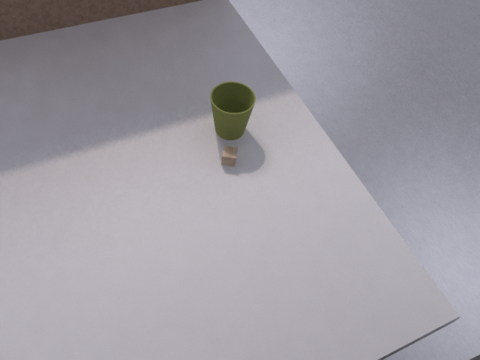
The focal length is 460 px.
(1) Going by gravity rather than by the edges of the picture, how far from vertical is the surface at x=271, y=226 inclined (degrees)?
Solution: Approx. 90 deg
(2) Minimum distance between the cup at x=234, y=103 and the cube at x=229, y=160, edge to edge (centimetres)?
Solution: Approx. 3.4 centimetres
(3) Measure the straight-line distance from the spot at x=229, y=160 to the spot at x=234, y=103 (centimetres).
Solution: Approx. 13.4 centimetres
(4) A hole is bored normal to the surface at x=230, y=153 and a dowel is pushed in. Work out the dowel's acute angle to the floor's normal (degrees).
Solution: Approx. 1 deg
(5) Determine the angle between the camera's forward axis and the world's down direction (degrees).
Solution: Approx. 35 deg
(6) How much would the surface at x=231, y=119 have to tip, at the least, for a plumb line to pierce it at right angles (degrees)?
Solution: Approx. 82 deg
